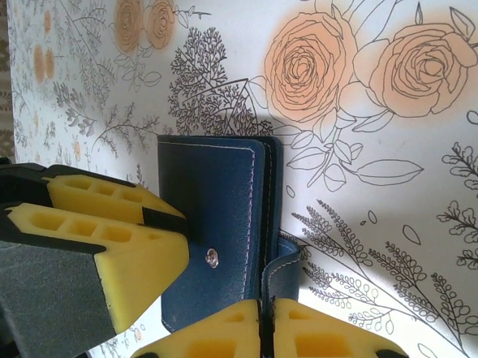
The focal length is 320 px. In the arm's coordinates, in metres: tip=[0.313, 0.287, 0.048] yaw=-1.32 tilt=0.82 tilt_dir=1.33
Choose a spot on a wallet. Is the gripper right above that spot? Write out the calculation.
Wallet: pixel (222, 180)
Where the gripper would land: (329, 282)
Offset right in the picture ≈ -0.038 m
Offset up in the picture ≈ 0.039 m
Picture right, in the arm's axes = (cos(yaw), sin(yaw)) = (cos(-1.32), sin(-1.32)) = (0.248, -0.969)
Picture up, in the arm's axes = (-sin(yaw), cos(yaw)) = (0.969, 0.248)
Move = offset right · picture right + offset up · picture up = -0.038 · (0.248, -0.969) + 0.039 · (0.969, 0.248) = (0.028, 0.046) m
Goal = tip + move = (0.313, 0.287) + (0.028, 0.046) = (0.341, 0.333) m
Distance to move = √(0.028² + 0.046²) = 0.054 m
Lined up (within 0.02 m)? 0.054 ≥ 0.02, so no
